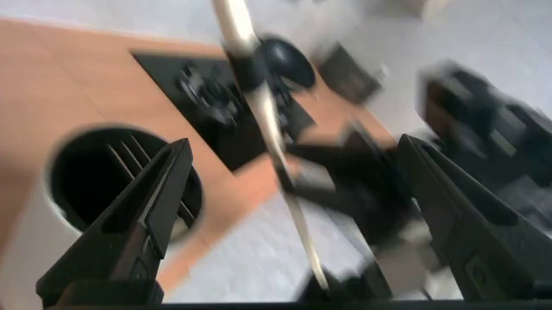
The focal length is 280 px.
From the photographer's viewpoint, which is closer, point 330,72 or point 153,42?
point 153,42

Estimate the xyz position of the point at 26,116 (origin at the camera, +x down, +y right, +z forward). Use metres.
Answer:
(-0.062, -0.383, 0.415)

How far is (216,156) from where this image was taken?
0.69 meters

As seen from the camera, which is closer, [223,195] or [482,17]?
[223,195]

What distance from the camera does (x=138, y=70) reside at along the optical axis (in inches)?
26.83

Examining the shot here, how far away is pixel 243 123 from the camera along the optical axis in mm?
890

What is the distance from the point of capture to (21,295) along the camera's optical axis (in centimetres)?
28.2

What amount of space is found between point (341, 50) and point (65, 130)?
5.076 ft

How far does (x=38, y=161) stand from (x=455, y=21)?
6.368ft

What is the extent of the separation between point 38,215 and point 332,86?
1.55 metres

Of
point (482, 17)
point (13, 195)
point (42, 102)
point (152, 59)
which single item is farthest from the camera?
point (482, 17)

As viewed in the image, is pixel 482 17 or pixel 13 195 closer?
pixel 13 195

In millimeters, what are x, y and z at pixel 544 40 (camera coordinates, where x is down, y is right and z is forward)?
(-552, 1258, 1285)

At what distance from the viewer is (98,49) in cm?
62.6

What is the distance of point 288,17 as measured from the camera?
1170mm

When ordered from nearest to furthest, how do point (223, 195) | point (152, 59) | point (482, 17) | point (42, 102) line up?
point (42, 102), point (223, 195), point (152, 59), point (482, 17)

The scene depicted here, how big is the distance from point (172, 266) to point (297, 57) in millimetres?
977

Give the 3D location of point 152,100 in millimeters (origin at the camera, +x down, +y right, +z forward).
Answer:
(-135, -292, 649)

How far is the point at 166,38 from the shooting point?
2.865 feet

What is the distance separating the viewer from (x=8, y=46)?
0.47 metres

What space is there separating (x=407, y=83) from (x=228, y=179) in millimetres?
1508

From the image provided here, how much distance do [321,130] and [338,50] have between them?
2.506ft

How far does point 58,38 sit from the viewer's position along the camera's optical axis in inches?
22.00
